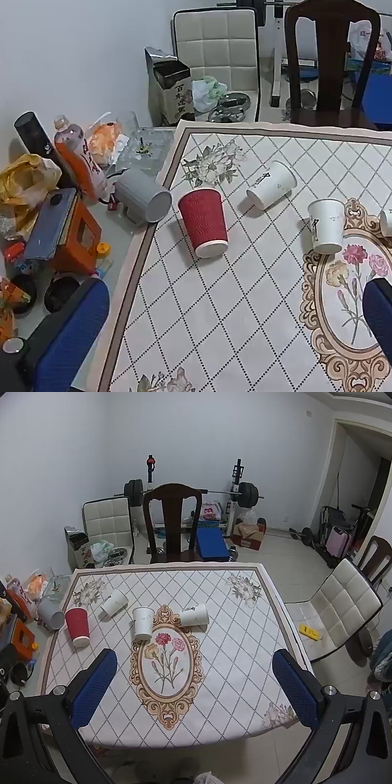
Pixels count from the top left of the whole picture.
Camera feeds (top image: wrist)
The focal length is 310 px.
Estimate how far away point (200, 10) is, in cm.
131.7
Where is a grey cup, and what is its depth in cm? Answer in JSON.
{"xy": [143, 196], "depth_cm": 60.6}
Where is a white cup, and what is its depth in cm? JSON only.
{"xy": [272, 185], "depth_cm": 62.2}
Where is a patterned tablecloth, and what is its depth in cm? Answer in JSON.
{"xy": [282, 326], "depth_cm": 48.9}
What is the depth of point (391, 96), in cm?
176.0
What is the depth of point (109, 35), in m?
0.870
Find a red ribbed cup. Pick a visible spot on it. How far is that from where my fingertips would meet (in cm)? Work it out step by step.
Where the fingertips would meet: pixel (233, 269), depth ≈ 13.1 cm
Red ribbed cup: pixel (204, 223), depth ≈ 56.1 cm
Forward = object depth − fingertip depth = 56.1 − 13.1 = 43.0 cm
Right of the fingertips ≈ -5.4 cm
Down from the fingertips ≈ 2.9 cm
Straight-line distance = √(forward² + right² + down²) = √(43.0² + (-5.4)² + 2.9²) = 43.4 cm
